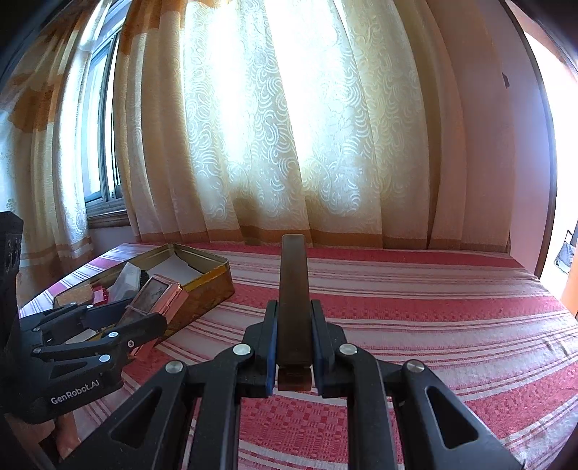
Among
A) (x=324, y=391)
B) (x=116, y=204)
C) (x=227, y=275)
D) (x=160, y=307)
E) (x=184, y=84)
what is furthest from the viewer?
(x=116, y=204)

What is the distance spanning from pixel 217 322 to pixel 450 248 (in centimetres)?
48.0

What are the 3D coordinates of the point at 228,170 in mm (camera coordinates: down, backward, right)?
(-185, -484, -148)

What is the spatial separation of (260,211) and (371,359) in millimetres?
443

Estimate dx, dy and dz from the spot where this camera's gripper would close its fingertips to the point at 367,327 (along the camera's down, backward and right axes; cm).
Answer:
(5.5, -10.8, 8.7)

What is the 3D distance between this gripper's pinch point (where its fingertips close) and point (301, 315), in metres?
0.028

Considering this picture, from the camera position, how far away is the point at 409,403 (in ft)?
0.168

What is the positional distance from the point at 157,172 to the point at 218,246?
262 mm

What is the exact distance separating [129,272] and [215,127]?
0.356 meters

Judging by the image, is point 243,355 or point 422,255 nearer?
point 243,355

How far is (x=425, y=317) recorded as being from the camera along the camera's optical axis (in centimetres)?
23.7

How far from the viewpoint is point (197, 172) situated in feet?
1.467

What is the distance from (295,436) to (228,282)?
0.230 meters

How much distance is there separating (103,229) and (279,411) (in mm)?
1007

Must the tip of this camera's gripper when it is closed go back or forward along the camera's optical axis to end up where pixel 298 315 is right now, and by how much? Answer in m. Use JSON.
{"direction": "back", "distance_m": 0.027}

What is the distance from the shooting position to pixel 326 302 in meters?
0.294

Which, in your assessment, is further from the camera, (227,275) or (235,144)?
(235,144)

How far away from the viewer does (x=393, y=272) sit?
0.352 meters

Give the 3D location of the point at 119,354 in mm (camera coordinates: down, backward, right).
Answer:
(61, -89, -100)

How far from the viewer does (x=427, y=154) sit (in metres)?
0.337

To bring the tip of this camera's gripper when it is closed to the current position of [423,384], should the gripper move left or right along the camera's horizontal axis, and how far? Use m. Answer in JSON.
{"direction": "right", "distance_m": 0.043}

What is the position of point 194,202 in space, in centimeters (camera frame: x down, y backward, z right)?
(-11.4, -49.6, -23.5)

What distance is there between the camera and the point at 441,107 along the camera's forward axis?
0.909 ft

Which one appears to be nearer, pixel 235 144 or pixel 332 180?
pixel 332 180

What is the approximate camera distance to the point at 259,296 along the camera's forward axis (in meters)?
0.318

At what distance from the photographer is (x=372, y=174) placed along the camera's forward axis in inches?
15.09

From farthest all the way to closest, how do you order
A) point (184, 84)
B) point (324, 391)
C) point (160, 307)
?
point (184, 84) → point (160, 307) → point (324, 391)
